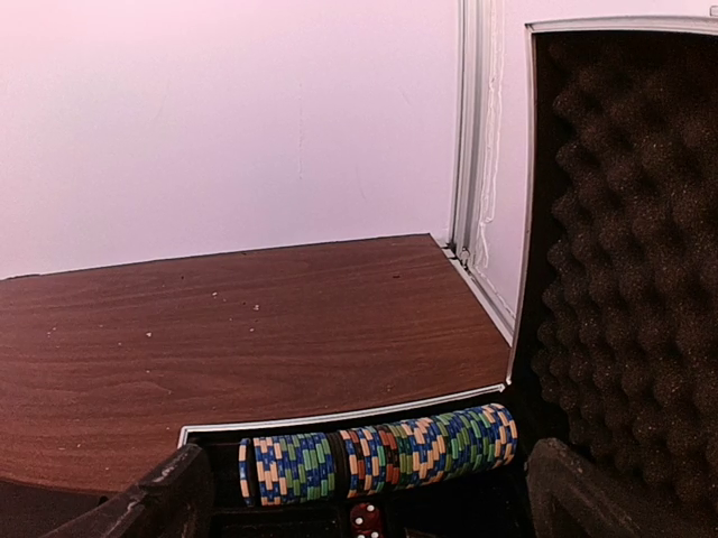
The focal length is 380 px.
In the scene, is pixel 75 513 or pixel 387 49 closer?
pixel 75 513

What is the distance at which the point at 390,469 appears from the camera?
0.176 metres

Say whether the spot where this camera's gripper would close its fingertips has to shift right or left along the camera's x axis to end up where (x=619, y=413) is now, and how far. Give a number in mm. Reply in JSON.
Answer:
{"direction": "right", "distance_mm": 109}

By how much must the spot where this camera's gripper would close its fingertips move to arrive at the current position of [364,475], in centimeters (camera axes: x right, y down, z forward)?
(-0.2, 5.1, 8.2)

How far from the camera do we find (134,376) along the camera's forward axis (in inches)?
10.91

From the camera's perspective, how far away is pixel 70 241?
430 millimetres

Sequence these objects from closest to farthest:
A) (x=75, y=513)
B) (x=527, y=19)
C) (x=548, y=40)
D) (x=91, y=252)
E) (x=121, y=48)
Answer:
(x=548, y=40)
(x=75, y=513)
(x=527, y=19)
(x=121, y=48)
(x=91, y=252)

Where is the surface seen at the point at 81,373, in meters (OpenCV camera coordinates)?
(-0.258, 0.098, 0.272)

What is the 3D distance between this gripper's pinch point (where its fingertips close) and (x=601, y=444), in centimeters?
12.1

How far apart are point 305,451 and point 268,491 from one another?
29 millimetres

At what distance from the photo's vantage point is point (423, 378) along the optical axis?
0.282m

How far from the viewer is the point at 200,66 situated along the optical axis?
14.62 inches

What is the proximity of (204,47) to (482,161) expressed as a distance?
368mm

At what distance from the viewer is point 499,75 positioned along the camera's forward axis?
1.299ft

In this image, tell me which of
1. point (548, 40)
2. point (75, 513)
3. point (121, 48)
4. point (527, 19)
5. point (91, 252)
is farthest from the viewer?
point (91, 252)

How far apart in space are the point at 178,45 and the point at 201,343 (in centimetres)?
33.4

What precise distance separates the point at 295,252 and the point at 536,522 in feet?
1.375

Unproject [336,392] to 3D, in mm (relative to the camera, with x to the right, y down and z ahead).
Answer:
(-21, 93, 271)

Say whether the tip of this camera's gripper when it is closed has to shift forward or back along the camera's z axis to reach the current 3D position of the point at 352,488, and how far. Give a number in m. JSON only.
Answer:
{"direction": "forward", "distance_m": 0.082}

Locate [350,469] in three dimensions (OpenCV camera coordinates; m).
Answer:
(-0.007, 0.103, 0.175)

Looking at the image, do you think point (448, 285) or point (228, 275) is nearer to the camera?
point (448, 285)

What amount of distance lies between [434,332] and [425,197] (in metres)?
0.224

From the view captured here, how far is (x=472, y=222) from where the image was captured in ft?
1.633

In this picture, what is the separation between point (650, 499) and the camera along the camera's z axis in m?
0.104

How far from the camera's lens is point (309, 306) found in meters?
0.369

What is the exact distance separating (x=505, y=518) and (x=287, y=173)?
415mm

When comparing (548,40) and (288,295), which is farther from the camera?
(288,295)
